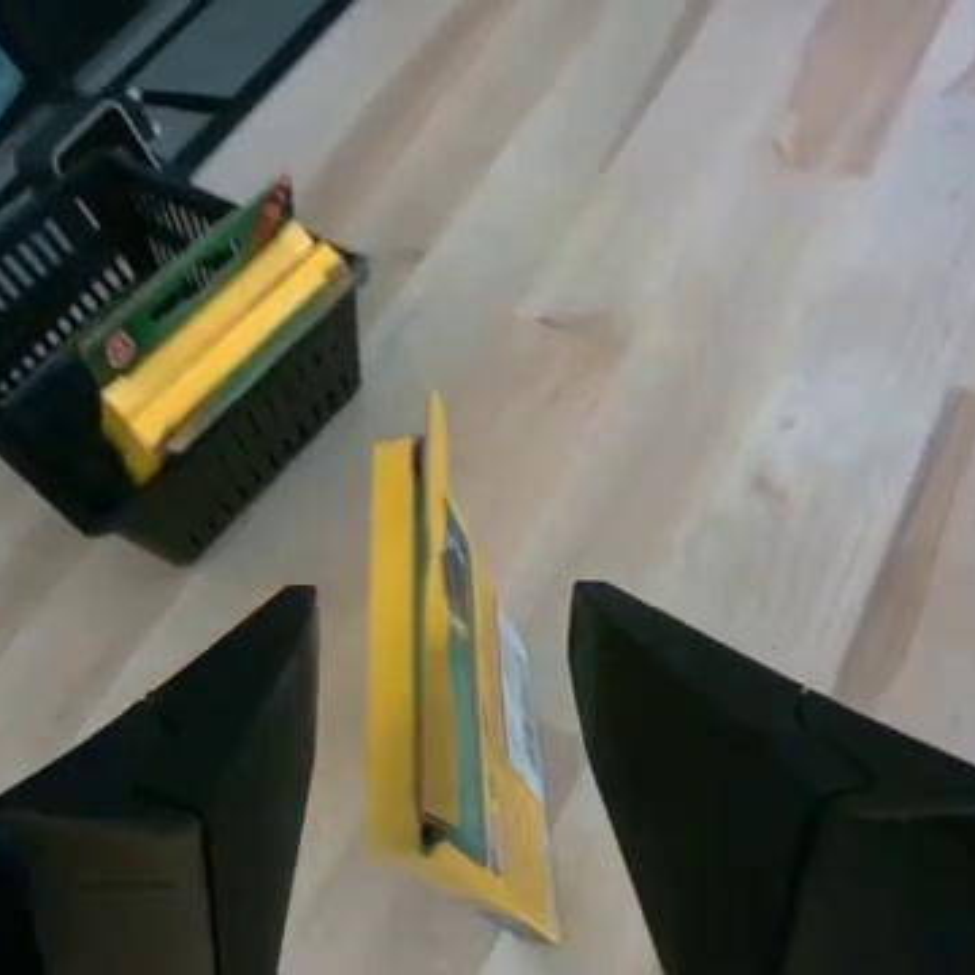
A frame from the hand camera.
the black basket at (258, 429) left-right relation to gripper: Left
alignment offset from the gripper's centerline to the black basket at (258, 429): Left: 47 mm, then down: 21 mm
